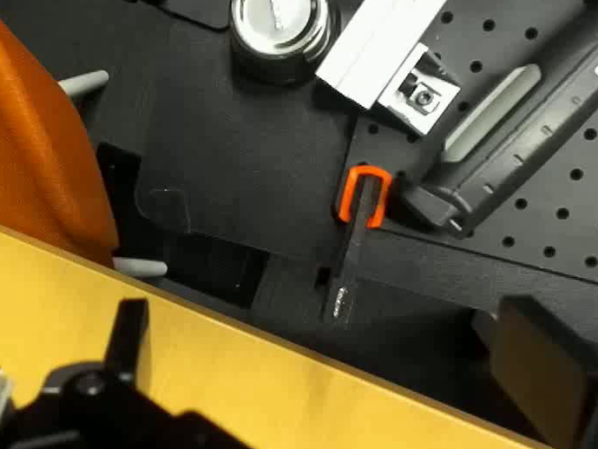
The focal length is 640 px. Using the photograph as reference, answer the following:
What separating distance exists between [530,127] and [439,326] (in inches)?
41.94

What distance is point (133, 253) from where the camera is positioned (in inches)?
56.34

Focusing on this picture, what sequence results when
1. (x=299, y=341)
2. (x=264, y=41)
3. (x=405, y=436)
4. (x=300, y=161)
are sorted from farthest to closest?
1. (x=299, y=341)
2. (x=405, y=436)
3. (x=300, y=161)
4. (x=264, y=41)

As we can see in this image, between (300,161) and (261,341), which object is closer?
(300,161)

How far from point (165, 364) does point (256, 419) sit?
11.0cm

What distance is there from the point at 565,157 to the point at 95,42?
124.7 cm

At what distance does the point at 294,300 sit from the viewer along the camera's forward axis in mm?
1435

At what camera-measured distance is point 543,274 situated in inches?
17.72

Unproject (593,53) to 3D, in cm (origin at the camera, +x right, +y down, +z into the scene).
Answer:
(16.6, -9.7, 39.8)

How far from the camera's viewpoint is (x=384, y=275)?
45.9 centimetres

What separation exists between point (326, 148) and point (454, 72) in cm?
9.6

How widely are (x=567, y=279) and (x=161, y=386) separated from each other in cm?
39.9

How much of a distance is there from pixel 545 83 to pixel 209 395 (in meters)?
0.426

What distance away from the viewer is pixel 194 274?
4.692 ft

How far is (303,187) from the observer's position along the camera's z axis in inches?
18.34

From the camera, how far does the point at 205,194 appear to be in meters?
0.474

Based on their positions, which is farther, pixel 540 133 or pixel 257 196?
pixel 257 196

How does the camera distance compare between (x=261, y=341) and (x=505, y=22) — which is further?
(x=261, y=341)

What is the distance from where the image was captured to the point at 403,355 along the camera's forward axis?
143.4cm

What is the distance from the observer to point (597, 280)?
44.9 centimetres

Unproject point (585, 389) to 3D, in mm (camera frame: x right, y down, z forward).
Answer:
(53, 31, 126)

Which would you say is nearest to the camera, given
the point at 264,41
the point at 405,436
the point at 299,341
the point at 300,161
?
the point at 264,41

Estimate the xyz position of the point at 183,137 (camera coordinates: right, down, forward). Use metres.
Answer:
(-0.087, -0.065, 0.472)
